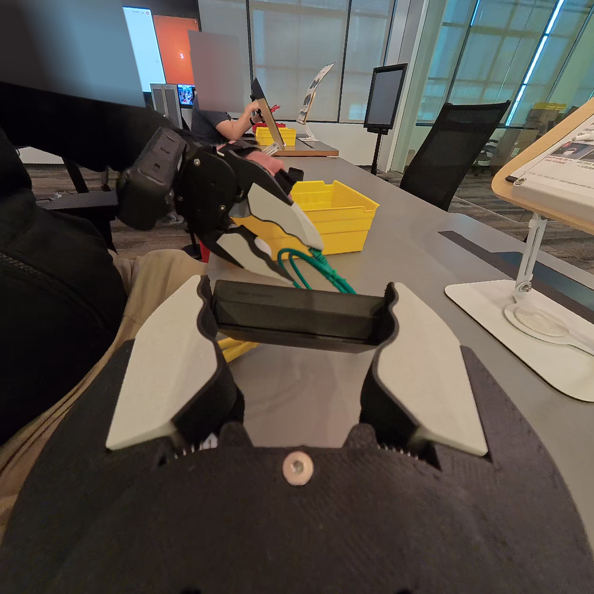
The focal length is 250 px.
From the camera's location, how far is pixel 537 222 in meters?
0.34

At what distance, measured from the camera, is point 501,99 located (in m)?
4.58

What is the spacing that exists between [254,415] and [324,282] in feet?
0.86

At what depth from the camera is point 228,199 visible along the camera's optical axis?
9.28 inches

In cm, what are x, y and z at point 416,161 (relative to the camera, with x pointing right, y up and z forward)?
(67.3, 76.3, 139.9)

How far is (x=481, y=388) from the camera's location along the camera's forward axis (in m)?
0.07

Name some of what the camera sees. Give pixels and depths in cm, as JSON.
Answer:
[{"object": "printed sheet", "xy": [546, 167], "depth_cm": 33.4}, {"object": "seated person", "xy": [218, 125], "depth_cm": 167.4}, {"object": "yellow bin", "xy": [337, 212], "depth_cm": 46.5}, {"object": "grey table", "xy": [411, 257], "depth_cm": 53.7}, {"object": "white stand", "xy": [482, 321], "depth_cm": 36.8}, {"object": "black switch", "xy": [299, 316], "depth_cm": 10.8}]

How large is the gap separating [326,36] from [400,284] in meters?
5.53

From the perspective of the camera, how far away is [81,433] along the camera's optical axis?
0.189ft

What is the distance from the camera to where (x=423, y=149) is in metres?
1.38

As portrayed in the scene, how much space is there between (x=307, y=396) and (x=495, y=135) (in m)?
6.85

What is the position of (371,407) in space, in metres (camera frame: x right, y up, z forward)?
(0.022, -0.033, 0.073)

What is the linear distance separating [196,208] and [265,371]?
18.9 cm

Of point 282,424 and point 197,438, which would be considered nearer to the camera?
point 197,438

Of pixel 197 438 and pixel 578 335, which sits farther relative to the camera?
pixel 578 335

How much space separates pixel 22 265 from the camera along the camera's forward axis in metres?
0.22

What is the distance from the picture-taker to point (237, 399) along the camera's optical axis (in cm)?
26.0

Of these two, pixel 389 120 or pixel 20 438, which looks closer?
pixel 20 438
